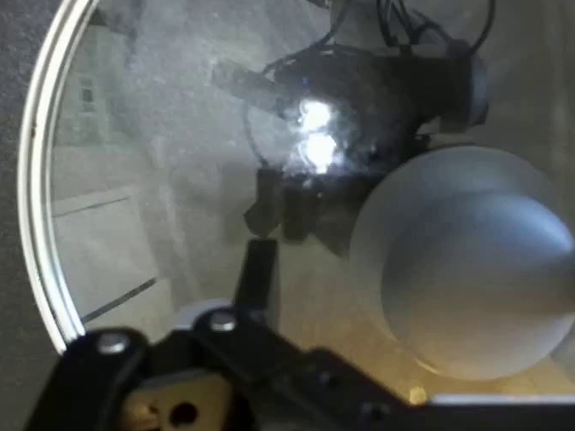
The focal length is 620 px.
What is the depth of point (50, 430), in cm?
8.7
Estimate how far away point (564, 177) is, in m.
0.209
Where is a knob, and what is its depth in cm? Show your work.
Location: (479, 284)
Endpoints: (474, 378), (487, 193)
Apparent size = √((487 - 474)² + (378 - 193)²) = 185 px
Physical size ≈ 4.8 cm
Depth = focal length × physical size / apparent size = 620 × 4.8 / 185 = 16.1 cm
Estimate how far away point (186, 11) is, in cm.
18.6
